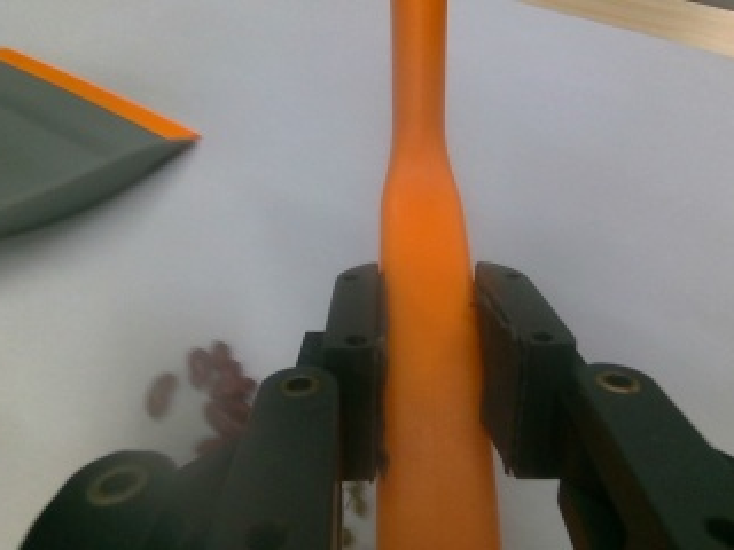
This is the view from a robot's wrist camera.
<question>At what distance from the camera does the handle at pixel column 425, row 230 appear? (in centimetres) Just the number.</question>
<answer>9.4</answer>
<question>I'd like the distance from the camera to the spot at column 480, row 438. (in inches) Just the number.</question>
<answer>3.2</answer>
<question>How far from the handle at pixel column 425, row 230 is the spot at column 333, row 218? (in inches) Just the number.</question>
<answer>5.8</answer>
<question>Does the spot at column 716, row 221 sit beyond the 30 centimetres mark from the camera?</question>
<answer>no</answer>
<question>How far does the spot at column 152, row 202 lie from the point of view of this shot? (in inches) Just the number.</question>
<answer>9.8</answer>
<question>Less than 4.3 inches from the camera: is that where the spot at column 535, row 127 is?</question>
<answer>no</answer>
